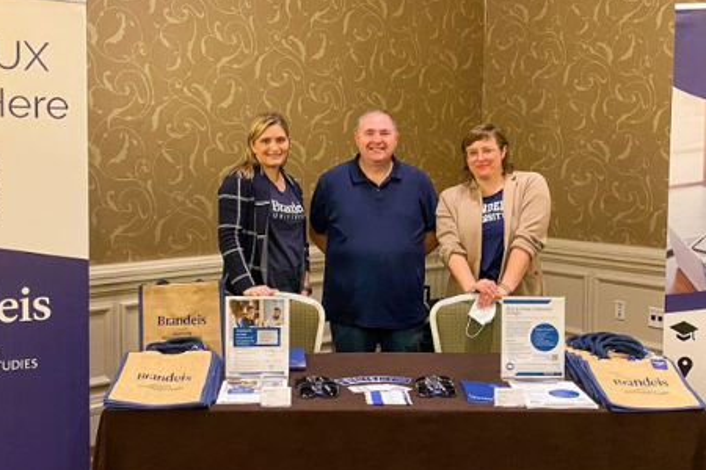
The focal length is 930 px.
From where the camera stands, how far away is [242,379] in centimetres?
258

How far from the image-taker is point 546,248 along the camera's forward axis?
5195 millimetres

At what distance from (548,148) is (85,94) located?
2.97m

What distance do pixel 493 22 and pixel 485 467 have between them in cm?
360

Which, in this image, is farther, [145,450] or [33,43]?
[33,43]

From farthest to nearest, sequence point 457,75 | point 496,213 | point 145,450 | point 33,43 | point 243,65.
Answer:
point 457,75
point 243,65
point 496,213
point 33,43
point 145,450

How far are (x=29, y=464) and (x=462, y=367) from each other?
4.56 feet

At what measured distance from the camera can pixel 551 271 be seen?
204 inches

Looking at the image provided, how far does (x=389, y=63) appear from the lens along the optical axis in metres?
5.04

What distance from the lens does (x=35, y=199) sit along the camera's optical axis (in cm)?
289

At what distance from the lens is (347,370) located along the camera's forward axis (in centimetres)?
275

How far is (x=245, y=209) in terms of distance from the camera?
341 centimetres

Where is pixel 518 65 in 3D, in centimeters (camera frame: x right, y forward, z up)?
(94, 530, 97)

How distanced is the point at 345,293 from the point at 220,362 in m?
0.93

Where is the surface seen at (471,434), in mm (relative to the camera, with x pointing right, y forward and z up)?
(300, 2338, -506)

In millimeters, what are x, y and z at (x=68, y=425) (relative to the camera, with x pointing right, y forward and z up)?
(-907, 2965, -608)

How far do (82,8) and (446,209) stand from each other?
5.10ft

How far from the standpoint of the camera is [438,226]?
144 inches

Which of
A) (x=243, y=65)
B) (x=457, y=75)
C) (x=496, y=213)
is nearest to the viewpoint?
(x=496, y=213)

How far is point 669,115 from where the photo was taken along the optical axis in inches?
183

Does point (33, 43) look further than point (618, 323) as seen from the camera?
No

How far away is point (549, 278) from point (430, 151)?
0.99 metres

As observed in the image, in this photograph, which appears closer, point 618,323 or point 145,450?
point 145,450
